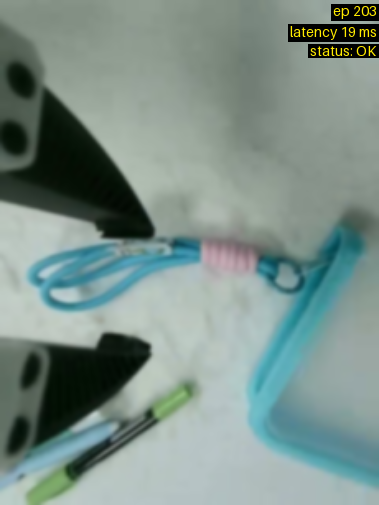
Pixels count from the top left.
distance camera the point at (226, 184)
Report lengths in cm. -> 20.6
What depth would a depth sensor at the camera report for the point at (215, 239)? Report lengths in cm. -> 21.2
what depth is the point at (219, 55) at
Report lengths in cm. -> 19.1
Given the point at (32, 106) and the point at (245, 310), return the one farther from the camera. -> point at (245, 310)
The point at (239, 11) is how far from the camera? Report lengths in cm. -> 18.6
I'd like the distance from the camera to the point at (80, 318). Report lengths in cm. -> 22.8
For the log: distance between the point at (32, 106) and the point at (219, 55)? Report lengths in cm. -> 14.7
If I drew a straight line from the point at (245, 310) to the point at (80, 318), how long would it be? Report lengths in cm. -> 10.5
